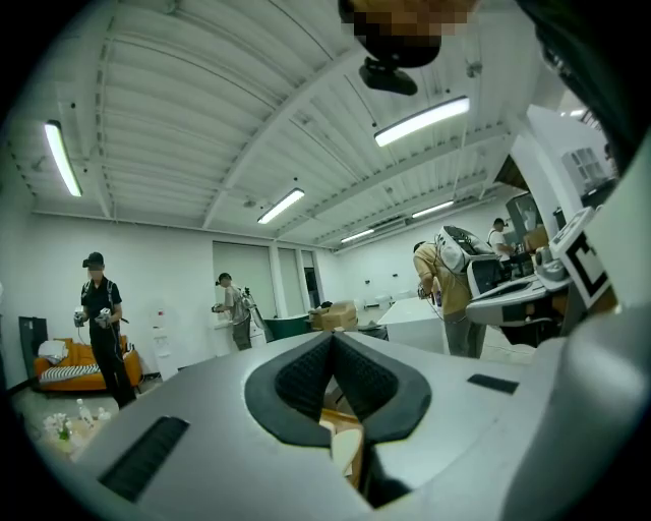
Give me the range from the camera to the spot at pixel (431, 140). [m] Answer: 1.69 m
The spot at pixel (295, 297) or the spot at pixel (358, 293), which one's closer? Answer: the spot at pixel (295, 297)
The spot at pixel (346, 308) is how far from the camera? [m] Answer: 3.58 m
